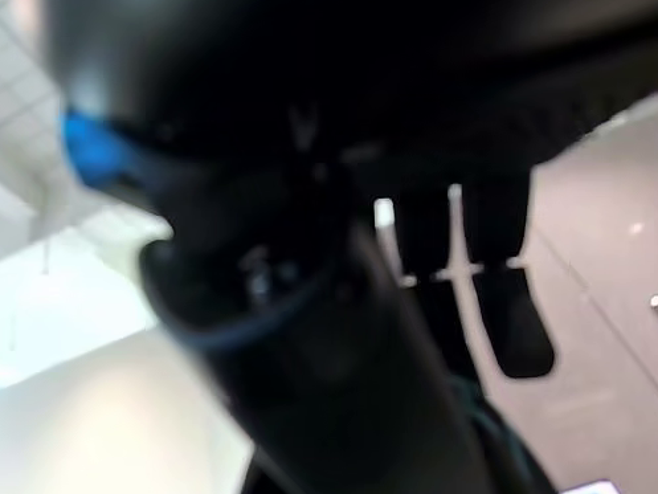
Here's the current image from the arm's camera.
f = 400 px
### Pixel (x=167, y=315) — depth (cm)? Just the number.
6.0

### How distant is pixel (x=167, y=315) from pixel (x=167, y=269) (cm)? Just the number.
0.7

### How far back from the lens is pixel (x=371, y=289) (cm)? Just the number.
6.2

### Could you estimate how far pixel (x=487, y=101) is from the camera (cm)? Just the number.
5.7

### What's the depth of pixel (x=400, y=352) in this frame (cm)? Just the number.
6.6

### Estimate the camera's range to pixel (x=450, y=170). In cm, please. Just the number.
7.3

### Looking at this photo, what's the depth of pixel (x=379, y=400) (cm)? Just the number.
6.6

